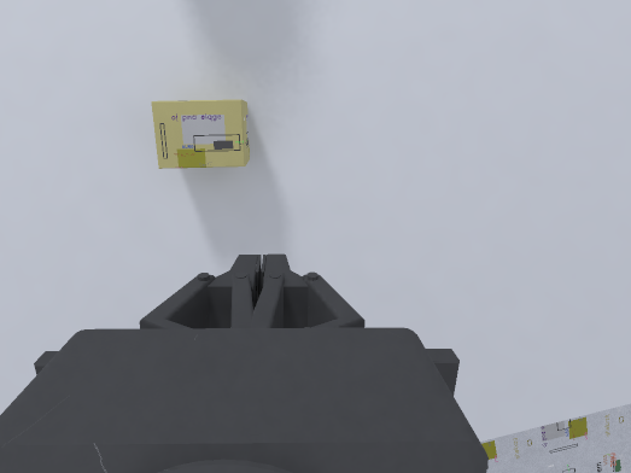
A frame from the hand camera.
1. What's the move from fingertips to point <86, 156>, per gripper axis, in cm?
Left: 16.5 centimetres, up: 3.6 centimetres, forward: 15.1 centimetres.
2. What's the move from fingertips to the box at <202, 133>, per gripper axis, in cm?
Left: 5.0 centimetres, up: 6.0 centimetres, forward: 10.5 centimetres.
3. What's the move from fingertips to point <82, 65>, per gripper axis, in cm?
Left: 15.7 centimetres, up: 11.1 centimetres, forward: 15.3 centimetres.
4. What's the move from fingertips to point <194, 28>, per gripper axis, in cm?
Left: 6.2 centimetres, up: 14.0 centimetres, forward: 15.6 centimetres.
